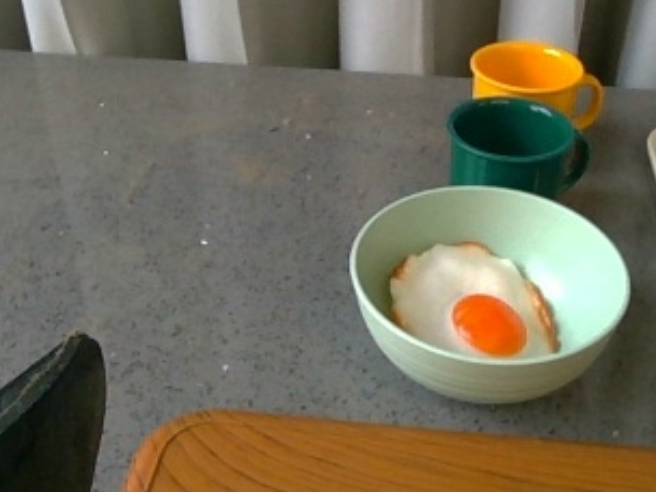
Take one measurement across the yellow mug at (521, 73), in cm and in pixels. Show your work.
Real size: about 9.9 cm
Edge pixels: (471, 57), (603, 99)
Size in the image = sqrt((603 - 471)^2 + (99 - 57)^2) = 139 px
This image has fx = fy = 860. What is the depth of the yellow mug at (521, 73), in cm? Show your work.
Distance from the camera = focal length * real size / size in the image = 860 * 9.9 / 139 = 61.3 cm
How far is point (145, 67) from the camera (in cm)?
72.1
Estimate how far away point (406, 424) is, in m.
0.394
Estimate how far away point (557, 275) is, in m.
0.452
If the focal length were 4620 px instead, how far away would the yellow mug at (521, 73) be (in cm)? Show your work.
Distance from the camera = focal length * real size / size in the image = 4620 * 9.9 / 139 = 329.1 cm
